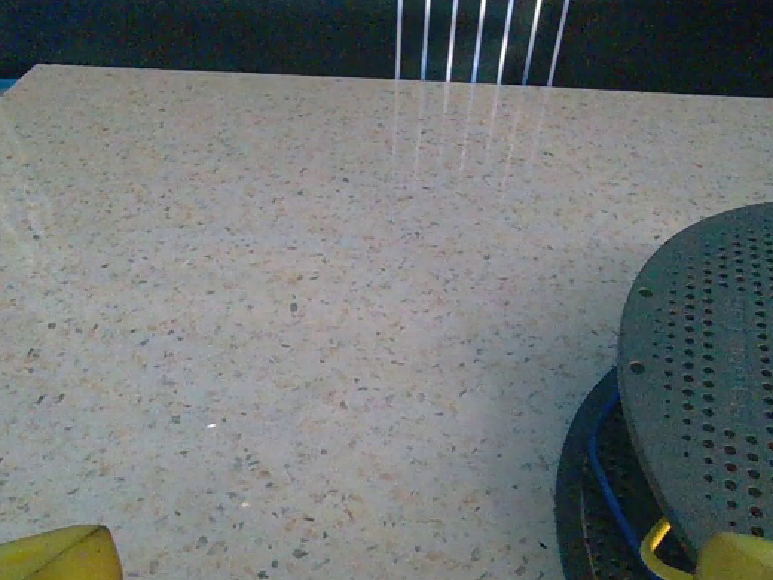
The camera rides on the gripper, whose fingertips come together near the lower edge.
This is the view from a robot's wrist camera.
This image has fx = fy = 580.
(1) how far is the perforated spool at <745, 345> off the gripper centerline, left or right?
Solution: About 8.8 cm to the right.
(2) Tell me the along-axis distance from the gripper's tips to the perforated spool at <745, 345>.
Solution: That'd be 6.8 cm.
